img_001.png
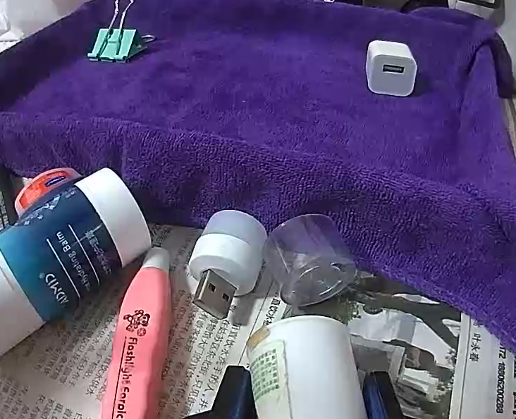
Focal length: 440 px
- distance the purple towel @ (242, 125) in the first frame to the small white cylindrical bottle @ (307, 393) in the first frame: 6 inches
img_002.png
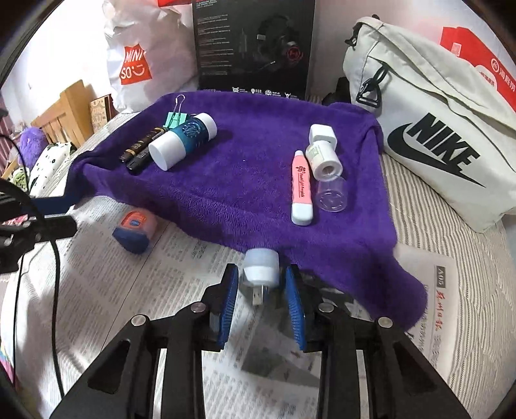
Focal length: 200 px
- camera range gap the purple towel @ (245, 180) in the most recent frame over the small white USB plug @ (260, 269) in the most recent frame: 3 inches
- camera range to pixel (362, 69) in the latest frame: 7 inches
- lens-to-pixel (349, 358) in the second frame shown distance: 2 inches
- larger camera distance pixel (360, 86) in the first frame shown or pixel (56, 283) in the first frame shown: pixel (360, 86) in the first frame shown
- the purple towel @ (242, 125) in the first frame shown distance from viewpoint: 9 inches
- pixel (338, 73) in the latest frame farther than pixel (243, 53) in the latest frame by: 2 inches
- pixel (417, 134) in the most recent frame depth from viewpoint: 6 inches
